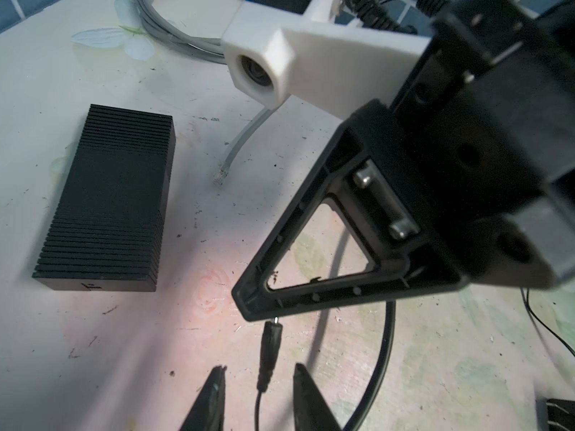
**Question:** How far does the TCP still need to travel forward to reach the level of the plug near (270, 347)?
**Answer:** 0.008 metres

